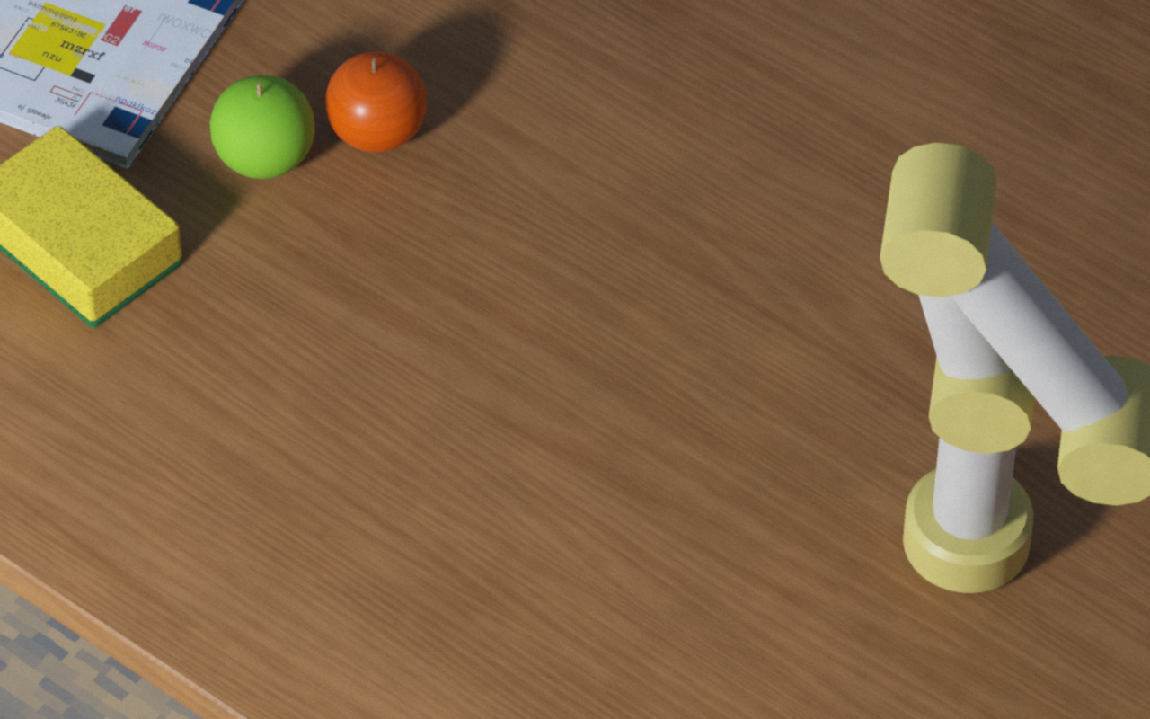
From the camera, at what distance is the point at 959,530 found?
2655mm

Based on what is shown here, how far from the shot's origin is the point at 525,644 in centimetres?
265.9

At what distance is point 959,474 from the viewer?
2.616 meters

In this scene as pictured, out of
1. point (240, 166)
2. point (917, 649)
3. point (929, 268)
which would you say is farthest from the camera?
point (240, 166)

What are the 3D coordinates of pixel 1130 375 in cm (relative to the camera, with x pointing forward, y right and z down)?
(253.2, 30.0, 0.8)

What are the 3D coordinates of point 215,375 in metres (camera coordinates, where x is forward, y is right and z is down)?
(2.776, -0.213, 0.009)

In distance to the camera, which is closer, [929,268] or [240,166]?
[929,268]

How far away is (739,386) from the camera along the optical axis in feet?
9.090

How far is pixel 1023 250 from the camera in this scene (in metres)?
2.833

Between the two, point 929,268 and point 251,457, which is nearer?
point 929,268

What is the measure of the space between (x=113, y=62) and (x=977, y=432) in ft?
2.140

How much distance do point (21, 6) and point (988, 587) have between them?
729 mm

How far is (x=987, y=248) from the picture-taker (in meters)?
2.460

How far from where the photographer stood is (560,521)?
106.72 inches

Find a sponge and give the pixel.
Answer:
(83, 227)

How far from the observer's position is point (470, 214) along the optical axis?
2850 millimetres

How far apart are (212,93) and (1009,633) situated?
621 mm

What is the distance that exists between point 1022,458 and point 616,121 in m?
0.349
